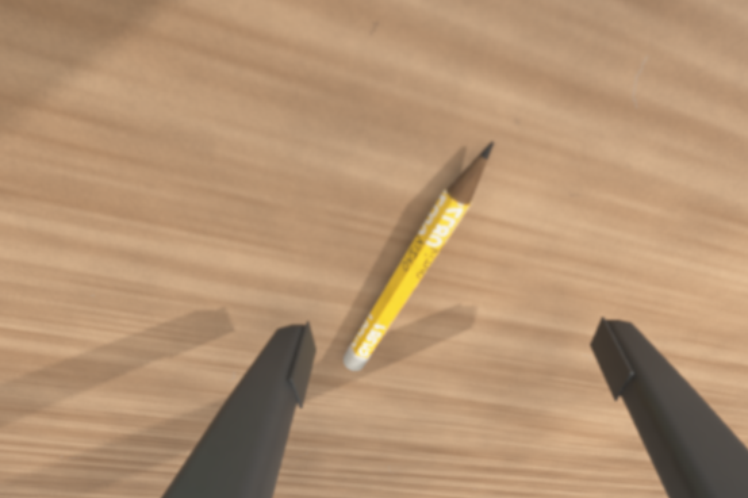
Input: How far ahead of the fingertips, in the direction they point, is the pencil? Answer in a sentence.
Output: Ignoring sideways offset, the pencil is ahead of the fingertips along the gripper's axis by 0.014 m.
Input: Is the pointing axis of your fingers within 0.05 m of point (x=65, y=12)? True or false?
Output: false
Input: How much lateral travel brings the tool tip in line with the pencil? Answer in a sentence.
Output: Laterally, the pencil lies away from the gripper tips by 0.009 m left.
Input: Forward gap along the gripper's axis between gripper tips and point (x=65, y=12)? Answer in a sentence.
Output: Counting only the direction the gripper points, point (x=65, y=12) is ahead of the jaw tips by 0.019 m.
